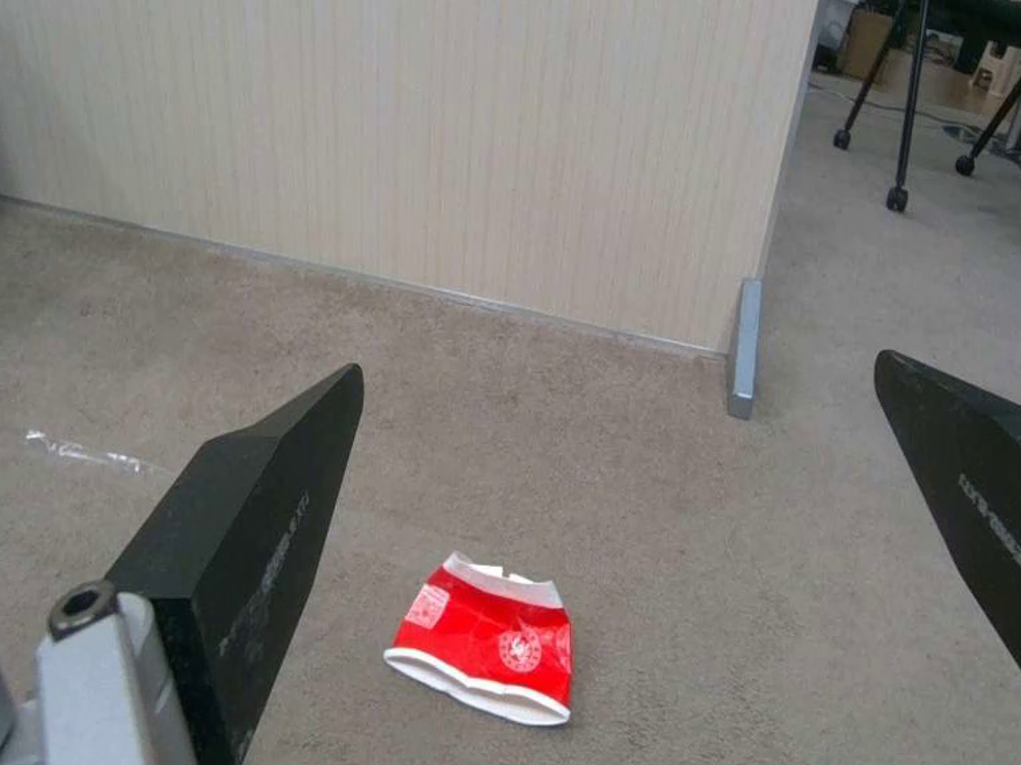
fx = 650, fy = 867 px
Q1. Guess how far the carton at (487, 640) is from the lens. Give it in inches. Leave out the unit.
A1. 23.0

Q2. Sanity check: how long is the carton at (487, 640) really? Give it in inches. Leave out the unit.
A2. 6.1

